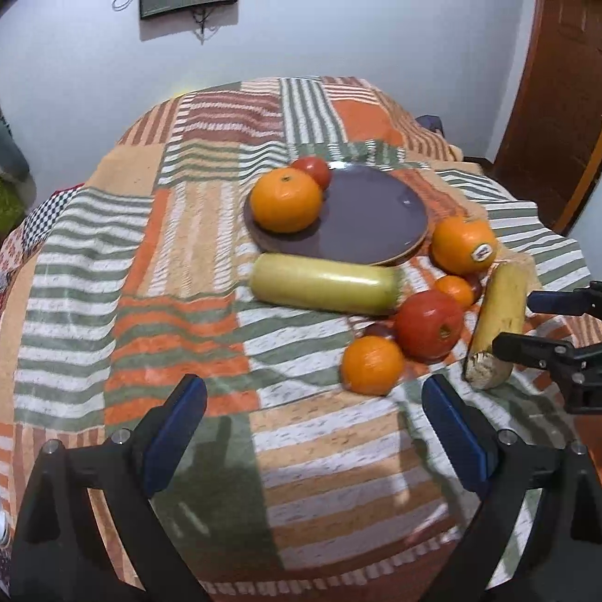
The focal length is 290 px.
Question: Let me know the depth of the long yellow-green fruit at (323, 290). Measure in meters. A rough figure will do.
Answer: 0.20 meters from the camera.

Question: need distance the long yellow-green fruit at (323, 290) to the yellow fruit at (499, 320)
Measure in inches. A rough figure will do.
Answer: 5 inches

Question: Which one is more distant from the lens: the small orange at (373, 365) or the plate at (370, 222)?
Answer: I think the plate.

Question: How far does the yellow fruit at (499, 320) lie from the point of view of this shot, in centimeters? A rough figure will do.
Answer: It's about 17 centimeters away.

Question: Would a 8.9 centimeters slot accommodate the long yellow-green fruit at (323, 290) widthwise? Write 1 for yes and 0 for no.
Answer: 1

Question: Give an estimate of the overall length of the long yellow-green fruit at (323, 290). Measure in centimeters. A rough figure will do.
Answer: That's around 11 centimeters.

